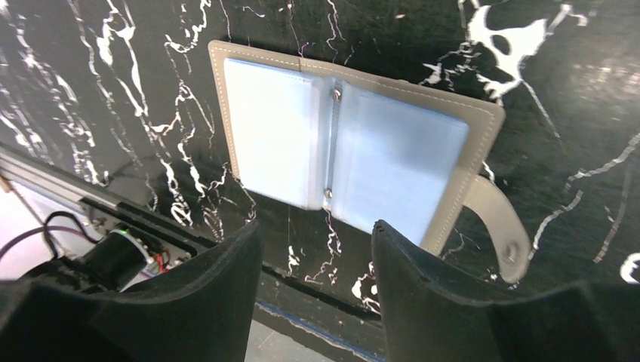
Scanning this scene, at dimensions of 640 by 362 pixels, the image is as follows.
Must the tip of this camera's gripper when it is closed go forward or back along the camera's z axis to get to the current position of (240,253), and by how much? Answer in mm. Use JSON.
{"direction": "back", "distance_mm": 42}

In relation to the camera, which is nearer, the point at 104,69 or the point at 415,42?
the point at 415,42

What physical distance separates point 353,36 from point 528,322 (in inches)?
5.64

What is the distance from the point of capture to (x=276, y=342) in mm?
451

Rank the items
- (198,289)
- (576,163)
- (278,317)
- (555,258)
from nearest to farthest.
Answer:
(198,289)
(576,163)
(555,258)
(278,317)

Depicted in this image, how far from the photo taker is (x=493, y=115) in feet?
0.476

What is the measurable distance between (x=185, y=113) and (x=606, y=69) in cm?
24.0

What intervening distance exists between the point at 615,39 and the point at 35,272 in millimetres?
488

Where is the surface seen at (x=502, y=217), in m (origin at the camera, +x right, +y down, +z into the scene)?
(0.088, 0.016, 0.157)

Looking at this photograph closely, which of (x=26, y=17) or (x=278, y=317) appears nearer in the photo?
(x=26, y=17)

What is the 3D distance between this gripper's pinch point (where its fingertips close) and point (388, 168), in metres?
0.056

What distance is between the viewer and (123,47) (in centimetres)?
22.6

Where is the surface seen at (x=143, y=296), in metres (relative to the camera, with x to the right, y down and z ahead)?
(-0.035, 0.022, 0.064)

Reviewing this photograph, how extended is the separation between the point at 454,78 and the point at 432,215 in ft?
0.244

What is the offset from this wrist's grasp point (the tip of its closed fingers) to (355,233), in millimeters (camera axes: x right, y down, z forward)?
(27, 17, 93)

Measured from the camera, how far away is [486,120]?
0.483ft

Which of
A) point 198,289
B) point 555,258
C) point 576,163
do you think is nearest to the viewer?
point 198,289

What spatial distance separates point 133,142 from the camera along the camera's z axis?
0.976 feet

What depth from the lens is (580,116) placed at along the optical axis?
0.135 m

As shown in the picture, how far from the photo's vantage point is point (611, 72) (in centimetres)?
12.2

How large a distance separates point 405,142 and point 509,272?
0.247 ft

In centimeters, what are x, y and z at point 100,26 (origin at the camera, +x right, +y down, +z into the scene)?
(-15.2, -11.0, 22.4)

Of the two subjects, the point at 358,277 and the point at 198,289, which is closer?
the point at 198,289

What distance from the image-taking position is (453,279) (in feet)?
0.267

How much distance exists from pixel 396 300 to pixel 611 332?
2.99 inches

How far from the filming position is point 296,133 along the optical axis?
0.192 m

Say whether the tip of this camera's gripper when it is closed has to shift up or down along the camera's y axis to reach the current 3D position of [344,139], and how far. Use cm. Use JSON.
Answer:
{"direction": "up", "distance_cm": 4.4}
